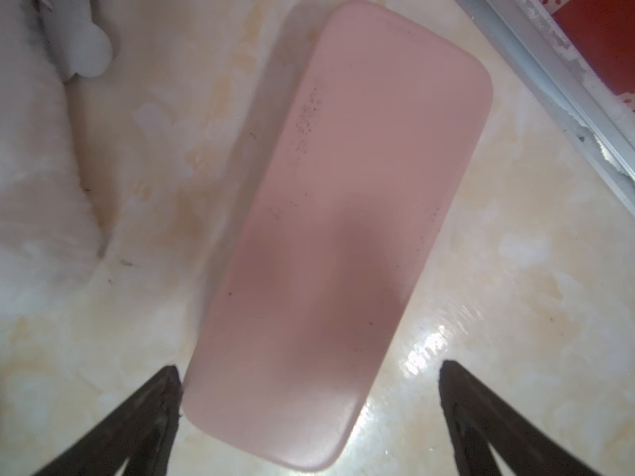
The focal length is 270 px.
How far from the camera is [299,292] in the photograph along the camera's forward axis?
10.4cm

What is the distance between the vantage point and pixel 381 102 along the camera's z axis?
10.4 cm

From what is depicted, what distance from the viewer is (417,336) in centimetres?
13.7

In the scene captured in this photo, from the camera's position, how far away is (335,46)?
0.102m

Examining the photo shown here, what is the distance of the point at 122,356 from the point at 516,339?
19.8cm

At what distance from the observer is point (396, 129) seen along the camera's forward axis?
105 mm

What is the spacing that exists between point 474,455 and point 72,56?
0.208 m

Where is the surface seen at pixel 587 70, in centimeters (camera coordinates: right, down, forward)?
(13.5, -7.8, 13.9)

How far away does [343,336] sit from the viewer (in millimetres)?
107

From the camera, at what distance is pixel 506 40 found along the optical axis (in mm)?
134

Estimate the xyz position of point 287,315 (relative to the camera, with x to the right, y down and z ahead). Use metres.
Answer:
(-0.012, 0.028, 0.105)

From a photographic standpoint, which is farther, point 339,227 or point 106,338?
point 106,338

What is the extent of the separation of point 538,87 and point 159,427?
0.686ft

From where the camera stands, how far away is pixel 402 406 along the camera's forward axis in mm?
139

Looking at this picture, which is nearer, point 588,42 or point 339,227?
point 339,227

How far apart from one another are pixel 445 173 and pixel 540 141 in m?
0.069

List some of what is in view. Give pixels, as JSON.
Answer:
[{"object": "pink glasses case", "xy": [335, 206]}]

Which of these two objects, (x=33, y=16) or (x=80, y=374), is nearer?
(x=33, y=16)
